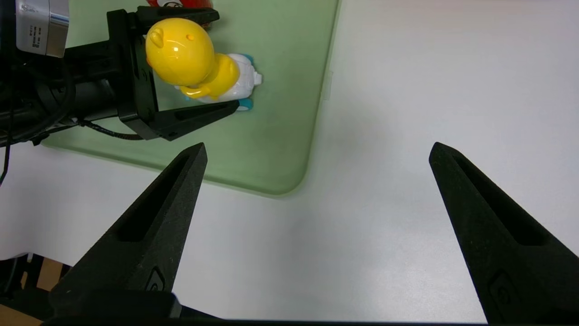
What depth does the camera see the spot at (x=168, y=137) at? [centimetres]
Estimated at 25.4 centimetres.
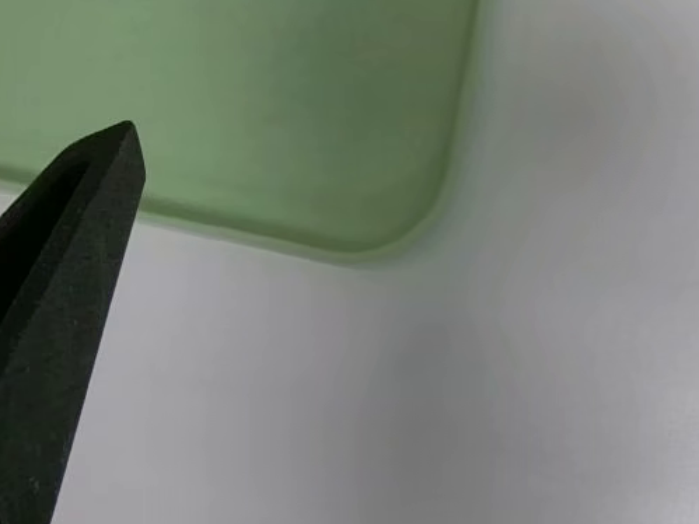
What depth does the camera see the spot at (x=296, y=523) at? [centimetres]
Estimated at 31.4 centimetres.
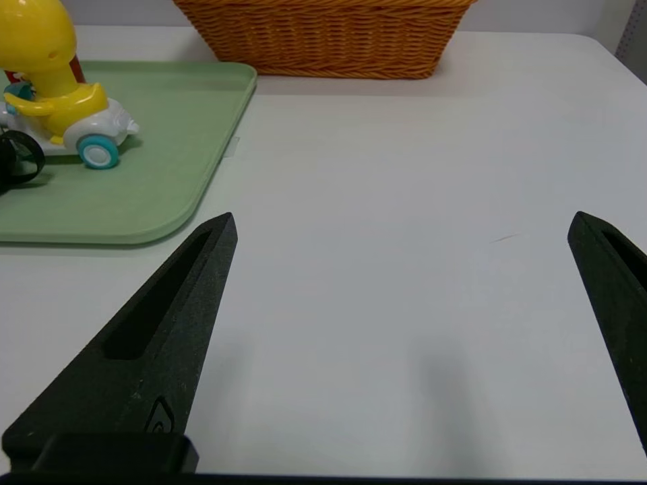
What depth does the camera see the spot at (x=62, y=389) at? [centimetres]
Estimated at 7.0 centimetres.
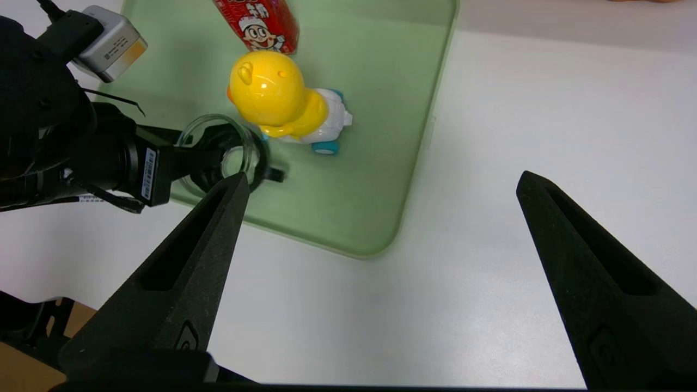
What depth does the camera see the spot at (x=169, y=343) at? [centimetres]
Estimated at 6.9 centimetres.
